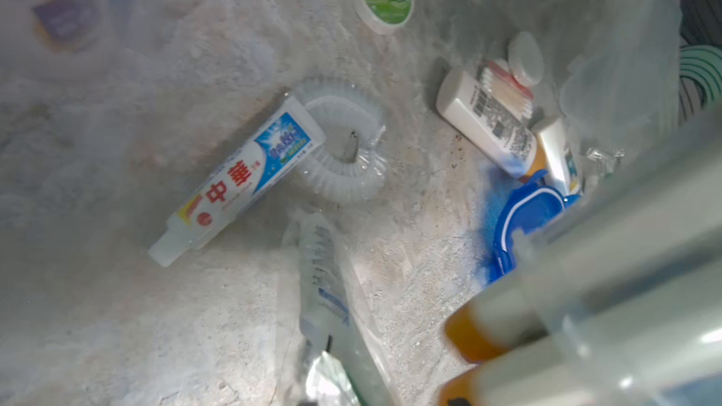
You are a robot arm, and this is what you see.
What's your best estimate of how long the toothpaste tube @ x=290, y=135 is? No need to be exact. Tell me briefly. Roughly 11 cm at its longest.
